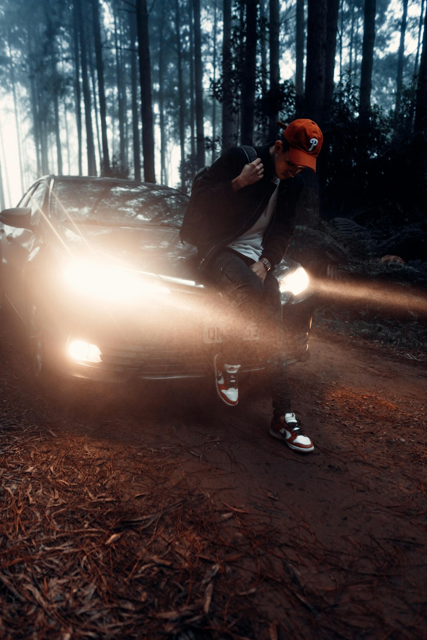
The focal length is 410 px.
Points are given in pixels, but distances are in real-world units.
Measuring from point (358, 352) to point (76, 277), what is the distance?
3.33 meters

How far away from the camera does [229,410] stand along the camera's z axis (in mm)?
3012

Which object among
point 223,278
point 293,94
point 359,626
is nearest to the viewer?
point 359,626

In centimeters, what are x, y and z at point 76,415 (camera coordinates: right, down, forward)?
(-91, 63, 274)

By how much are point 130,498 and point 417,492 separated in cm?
143

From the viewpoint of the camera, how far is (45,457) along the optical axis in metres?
2.26

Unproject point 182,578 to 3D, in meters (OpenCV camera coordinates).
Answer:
(-0.11, 0.93, 1.49)

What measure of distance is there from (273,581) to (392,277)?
489 centimetres

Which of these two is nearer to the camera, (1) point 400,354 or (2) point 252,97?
(1) point 400,354

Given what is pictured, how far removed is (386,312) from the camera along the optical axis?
552 cm

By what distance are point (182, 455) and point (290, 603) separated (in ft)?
3.41

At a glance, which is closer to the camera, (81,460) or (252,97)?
(81,460)

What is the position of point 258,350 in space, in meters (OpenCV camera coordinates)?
(0.30, 0.21, 2.74)

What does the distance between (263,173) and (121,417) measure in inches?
72.5

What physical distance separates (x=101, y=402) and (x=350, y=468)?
5.55 ft

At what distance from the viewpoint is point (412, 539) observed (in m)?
1.75

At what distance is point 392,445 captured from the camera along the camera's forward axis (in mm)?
2562

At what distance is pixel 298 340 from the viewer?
3.10 m

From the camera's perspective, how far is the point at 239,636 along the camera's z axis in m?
1.28

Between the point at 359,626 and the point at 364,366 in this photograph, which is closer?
the point at 359,626

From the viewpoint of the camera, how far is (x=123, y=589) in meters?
1.43

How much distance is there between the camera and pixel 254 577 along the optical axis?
4.98ft

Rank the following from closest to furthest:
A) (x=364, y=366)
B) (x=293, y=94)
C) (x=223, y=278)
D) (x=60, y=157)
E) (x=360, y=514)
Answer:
(x=360, y=514), (x=223, y=278), (x=364, y=366), (x=293, y=94), (x=60, y=157)
